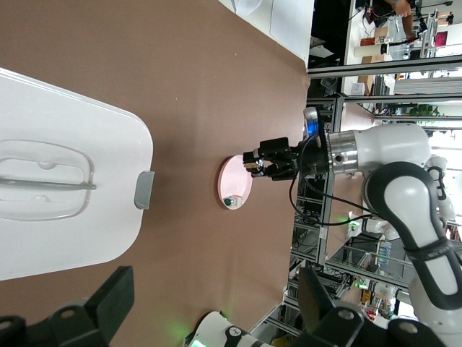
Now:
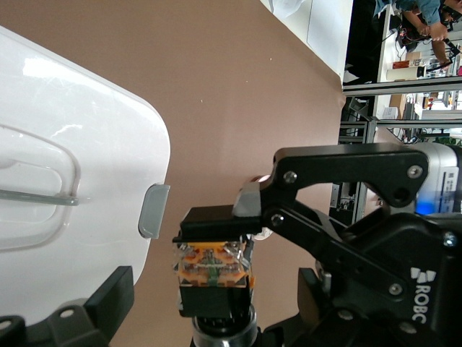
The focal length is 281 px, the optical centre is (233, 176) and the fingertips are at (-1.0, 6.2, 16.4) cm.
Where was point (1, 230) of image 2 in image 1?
[51, 206]
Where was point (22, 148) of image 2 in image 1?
[58, 155]
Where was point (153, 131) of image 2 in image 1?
[139, 134]
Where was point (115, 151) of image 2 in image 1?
[115, 151]
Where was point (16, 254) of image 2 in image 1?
[60, 221]
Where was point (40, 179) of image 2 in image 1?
[70, 174]
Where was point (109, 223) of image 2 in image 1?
[115, 200]
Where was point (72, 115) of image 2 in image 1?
[86, 131]
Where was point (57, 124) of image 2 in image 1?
[77, 138]
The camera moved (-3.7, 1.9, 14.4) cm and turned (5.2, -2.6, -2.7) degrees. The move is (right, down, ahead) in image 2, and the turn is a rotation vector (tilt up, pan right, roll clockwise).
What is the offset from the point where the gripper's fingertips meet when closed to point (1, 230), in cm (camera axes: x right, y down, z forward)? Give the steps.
Match in image 1: (51, 206)
Lens distortion: small
With the camera's turn undone = (51, 206) rotated by (-5.2, 2.6, 2.7) degrees = (65, 223)
Parallax in x = 65 - 1 = 64 px
Pixels from centre = 65 - 233 = -168 px
Depth = (focal length × move right - pixels from centre × move ahead) / parallax = (281 × (-3.7) - (-168) × 14.4) / 64 = (-1039.7 - (-2419.2)) / 64 = 1379.5 / 64 = 21.6 cm
Right of the camera ≈ -18.0 cm
Down from the camera ≈ 4.2 cm
From the fingertips = (right, down, depth) - fingertips = (-18.0, 4.2, 21.6) - (-1.0, 6.2, 16.4) = (-17.0, -2.0, 5.2) cm
Would closing now pinch that exact spot? no
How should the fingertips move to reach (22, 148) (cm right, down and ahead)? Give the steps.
Match in image 1: (58, 155)
Lens distortion: small
With the camera's turn undone = (58, 155) rotated by (-5.2, 2.6, 2.7) degrees = (76, 173)
Parallax in x = 76 - 22 = 54 px
Pixels from centre = 76 - 233 = -157 px
Depth = (focal length × move right - pixels from centre × move ahead) / parallax = (281 × (-3.7) - (-157) × 14.4) / 54 = (-1039.7 - (-2260.8)) / 54 = 1221.1 / 54 = 22.6 cm
Right of the camera ≈ -17.2 cm
Down from the camera ≈ -2.3 cm
From the fingertips = (right, down, depth) - fingertips = (-17.2, -2.3, 22.6) - (-1.0, 6.2, 16.4) = (-16.2, -8.5, 6.2) cm
Would closing now pinch that exact spot? no
